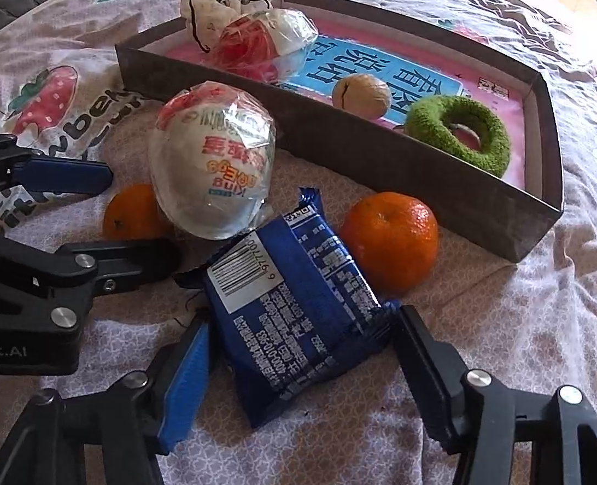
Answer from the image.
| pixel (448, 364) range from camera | 80 mm |
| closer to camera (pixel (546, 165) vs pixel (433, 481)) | Pixel (433, 481) |
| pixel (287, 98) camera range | 150 mm |
